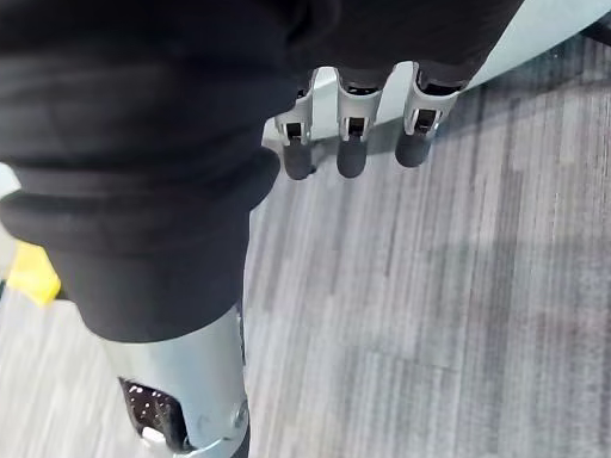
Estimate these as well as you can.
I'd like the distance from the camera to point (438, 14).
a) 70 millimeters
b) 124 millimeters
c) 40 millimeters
a) 70 millimeters
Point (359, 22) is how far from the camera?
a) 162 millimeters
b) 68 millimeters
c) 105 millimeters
b) 68 millimeters
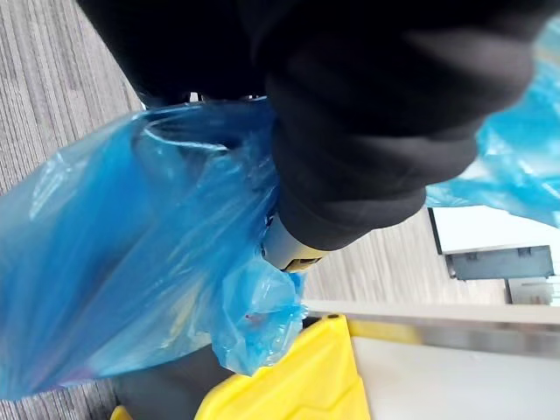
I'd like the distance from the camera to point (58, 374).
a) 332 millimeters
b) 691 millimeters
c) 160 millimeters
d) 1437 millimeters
c) 160 millimeters
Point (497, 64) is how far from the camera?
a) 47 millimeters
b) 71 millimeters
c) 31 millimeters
a) 47 millimeters
